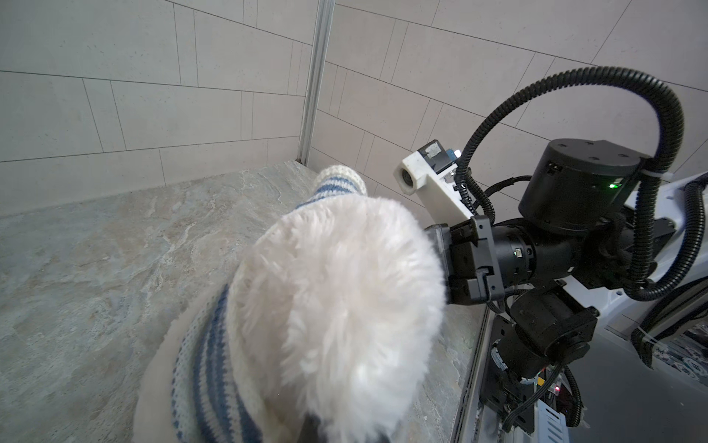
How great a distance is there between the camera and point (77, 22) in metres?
0.39

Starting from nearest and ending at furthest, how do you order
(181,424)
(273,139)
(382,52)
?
(181,424) → (382,52) → (273,139)

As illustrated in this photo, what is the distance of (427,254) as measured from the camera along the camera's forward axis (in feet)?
0.24

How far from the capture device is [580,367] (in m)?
0.47

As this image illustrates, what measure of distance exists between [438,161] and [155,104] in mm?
592

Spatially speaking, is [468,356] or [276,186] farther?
[276,186]

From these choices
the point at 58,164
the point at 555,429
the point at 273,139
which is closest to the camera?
the point at 555,429

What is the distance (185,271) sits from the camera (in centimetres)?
41.0

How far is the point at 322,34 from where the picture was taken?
0.74 metres

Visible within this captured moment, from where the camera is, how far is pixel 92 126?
0.46m

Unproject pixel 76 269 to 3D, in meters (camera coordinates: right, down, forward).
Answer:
(-0.392, 0.046, 0.365)

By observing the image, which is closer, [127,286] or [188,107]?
[127,286]

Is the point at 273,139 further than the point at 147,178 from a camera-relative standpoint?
Yes

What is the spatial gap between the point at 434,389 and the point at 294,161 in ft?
2.47

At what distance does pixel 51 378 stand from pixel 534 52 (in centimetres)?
90.9

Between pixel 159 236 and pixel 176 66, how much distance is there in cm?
33.9

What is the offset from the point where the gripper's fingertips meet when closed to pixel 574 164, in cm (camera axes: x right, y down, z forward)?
(17.3, -10.0, 8.9)

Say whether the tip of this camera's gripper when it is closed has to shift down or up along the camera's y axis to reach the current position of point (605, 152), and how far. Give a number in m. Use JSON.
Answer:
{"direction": "up", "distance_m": 0.111}

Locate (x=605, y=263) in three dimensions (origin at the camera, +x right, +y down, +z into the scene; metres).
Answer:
(0.236, 0.023, 0.220)

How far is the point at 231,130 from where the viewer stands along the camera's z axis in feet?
2.23

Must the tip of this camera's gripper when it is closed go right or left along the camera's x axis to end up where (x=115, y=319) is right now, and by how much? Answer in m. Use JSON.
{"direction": "left", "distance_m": 0.295}

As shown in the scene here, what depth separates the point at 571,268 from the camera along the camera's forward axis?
0.24 meters

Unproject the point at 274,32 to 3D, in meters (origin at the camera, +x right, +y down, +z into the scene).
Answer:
(-0.175, -0.496, 0.647)

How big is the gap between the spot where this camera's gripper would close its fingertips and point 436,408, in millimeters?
326

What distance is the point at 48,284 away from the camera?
338mm

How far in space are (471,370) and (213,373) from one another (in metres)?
0.08

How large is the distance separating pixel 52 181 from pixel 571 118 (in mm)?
1020
